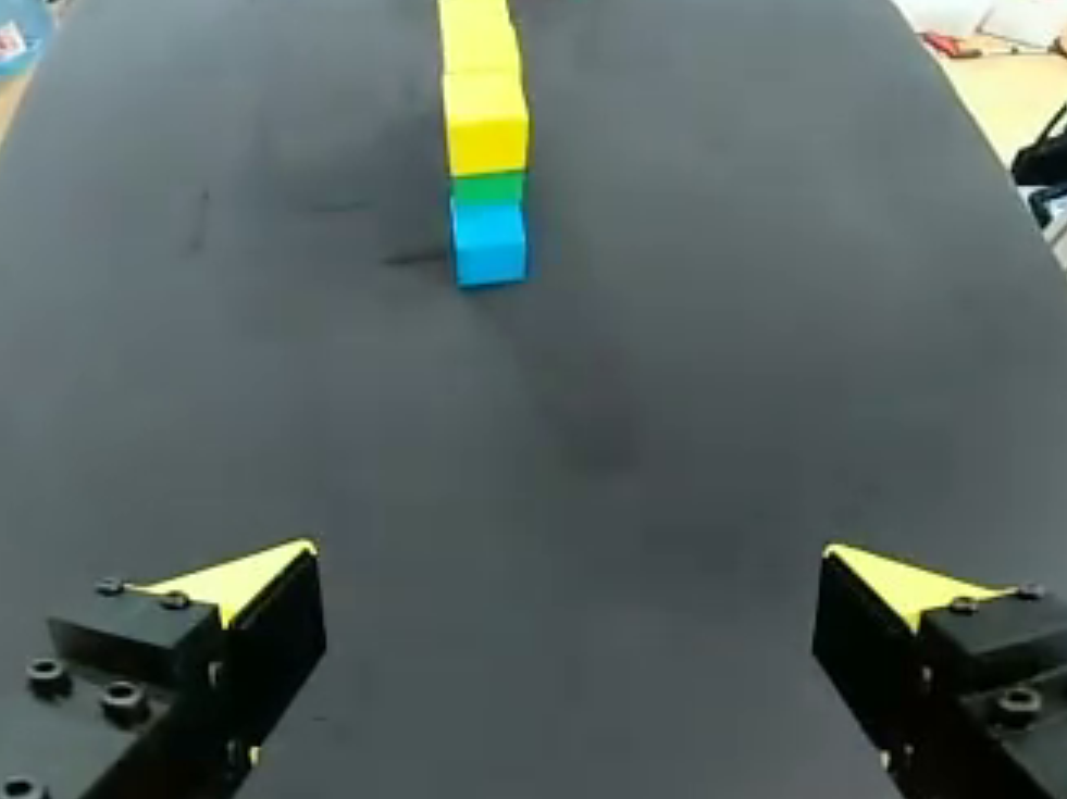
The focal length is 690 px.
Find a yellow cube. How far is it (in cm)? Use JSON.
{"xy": [481, 102], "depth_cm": 25.6}
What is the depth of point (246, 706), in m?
0.072
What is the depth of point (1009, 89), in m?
1.688
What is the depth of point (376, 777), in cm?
20.5
